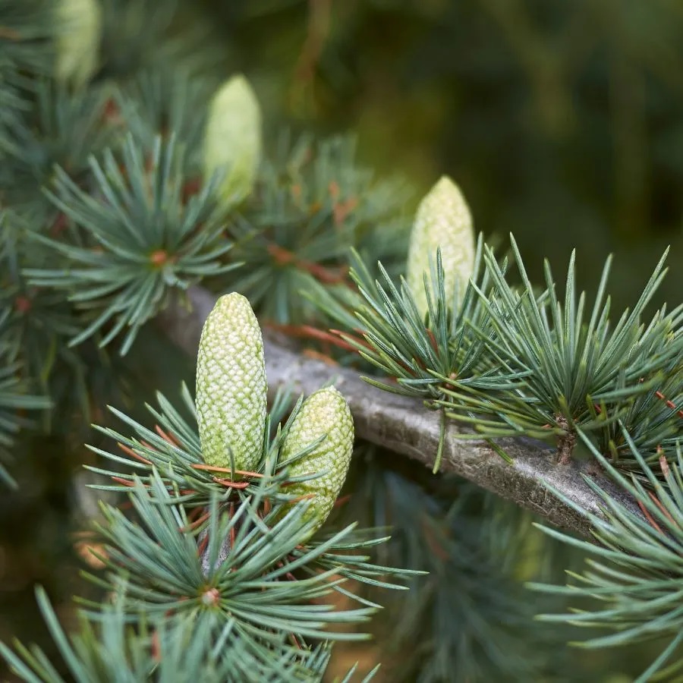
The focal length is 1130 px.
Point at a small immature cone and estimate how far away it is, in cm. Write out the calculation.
Position in the image: (231, 385)
Endpoints: (230, 294), (236, 468)
Size in pixels = sqrt((236 - 230)^2 + (468 - 294)^2) = 174 px
True size: about 3.9 cm
Distance = focal length * true size / size in pixels = 1130 * 3.9 / 174 = 25.3 cm
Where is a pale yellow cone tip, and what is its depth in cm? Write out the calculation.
Position in the image: (445, 236)
Endpoints: (423, 313), (448, 177)
Size in pixels = sqrt((448 - 423)^2 + (313 - 177)^2) = 138 px
True size: about 3.7 cm
Distance = focal length * true size / size in pixels = 1130 * 3.7 / 138 = 30.3 cm
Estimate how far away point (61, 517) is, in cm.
40.2
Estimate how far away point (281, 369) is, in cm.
31.1
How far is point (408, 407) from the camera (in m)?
0.281
